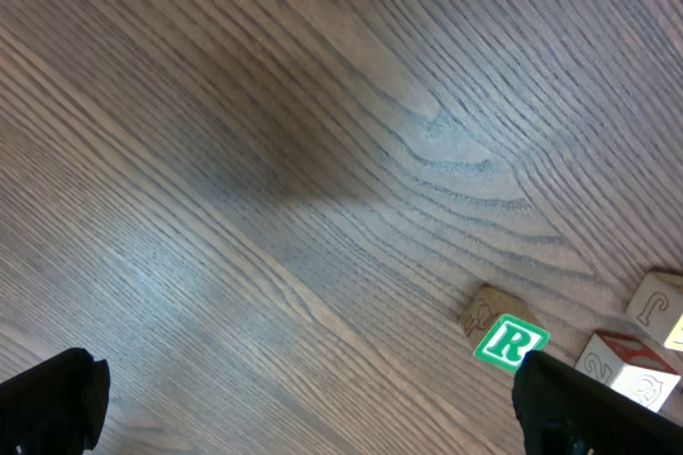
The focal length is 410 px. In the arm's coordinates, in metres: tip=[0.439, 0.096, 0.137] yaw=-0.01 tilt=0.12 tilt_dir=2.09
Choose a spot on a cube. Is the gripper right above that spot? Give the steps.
Cube: at (619, 360)
Going straight down, the gripper lands at: (311, 200)
Offset right in the picture ≈ 0.171 m
Offset up in the picture ≈ -0.078 m
Picture right, in the arm's axes = (cos(yaw), sin(yaw)) = (cos(-0.01), sin(-0.01)) = (1.000, -0.010)
Picture up, in the arm's axes = (-sin(yaw), cos(yaw)) = (0.010, 1.000)
Move = offset right × picture right + offset up × picture up = 0.171 × (1.000, -0.010) + (-0.078) × (0.010, 1.000) = (0.170, -0.080) m
New position = tip + move = (0.439, 0.096) + (0.170, -0.080) = (0.609, 0.016) m
Distance to move = √(0.170² + (-0.080)²) = 0.188 m
Lined up (within 0.02 m)? 0.188 ≥ 0.02, so no
